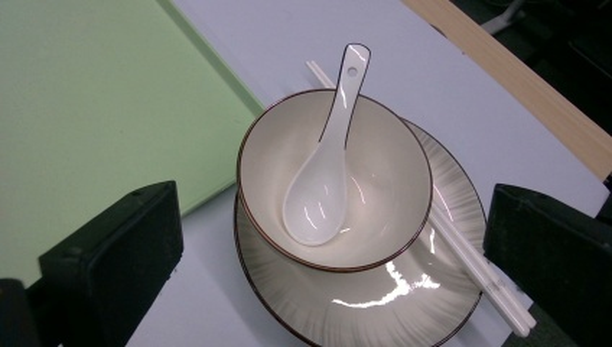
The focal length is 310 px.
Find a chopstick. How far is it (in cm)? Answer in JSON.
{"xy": [516, 314], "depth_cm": 19.3}
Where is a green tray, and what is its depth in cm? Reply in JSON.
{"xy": [129, 109], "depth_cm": 25.2}
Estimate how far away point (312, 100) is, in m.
0.203
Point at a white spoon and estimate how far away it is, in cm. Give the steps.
Pixel: (315, 198)
Edge pixels: (307, 245), (347, 46)
Span in the image = sqrt((347 - 307)**2 + (245 - 46)**2) = 203 px
Real span ~ 13.2 cm
Depth = focal length * real span / span in the image = 310 * 13.2 / 203 = 20.2 cm
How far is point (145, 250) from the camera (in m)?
0.071
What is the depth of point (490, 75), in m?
0.334
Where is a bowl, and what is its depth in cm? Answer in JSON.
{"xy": [387, 165], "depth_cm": 21.7}
